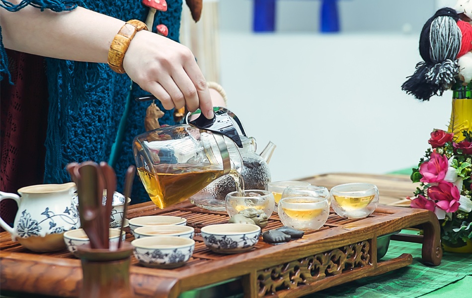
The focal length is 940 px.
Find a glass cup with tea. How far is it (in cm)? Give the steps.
Position in the image: (354, 199)
Edges: (331, 201), (378, 198)
Size in the image = √((378 − 331)² + (201 − 198)²) = 47 px
Physical size ≈ 6.1 cm
Depth = focal length × physical size ÷ size in the image = 940 × 6.1 ÷ 47 = 122.0 cm
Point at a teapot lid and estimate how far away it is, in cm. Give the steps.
Position in the image: (220, 124)
Edges: (187, 114), (245, 131)
Size in the image = √((245 − 187)² + (131 − 114)²) = 60 px
Physical size ≈ 7.6 cm
Depth = focal length × physical size ÷ size in the image = 940 × 7.6 ÷ 60 = 119.1 cm
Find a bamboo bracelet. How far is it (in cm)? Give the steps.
Position in the image: (123, 44)
Edges: (111, 68), (135, 20)
Size in the image = √((135 − 111)² + (68 − 20)²) = 54 px
Physical size ≈ 6.6 cm
Depth = focal length × physical size ÷ size in the image = 940 × 6.6 ÷ 54 = 114.9 cm
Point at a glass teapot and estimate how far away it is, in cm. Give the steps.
Position in the image: (187, 157)
Edges: (140, 178), (238, 133)
Size in the image = √((238 − 140)² + (178 − 133)²) = 108 px
Physical size ≈ 13.4 cm
Depth = focal length × physical size ÷ size in the image = 940 × 13.4 ÷ 108 = 116.6 cm
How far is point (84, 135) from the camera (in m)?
1.35
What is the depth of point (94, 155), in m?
1.36
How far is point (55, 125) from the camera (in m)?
1.33
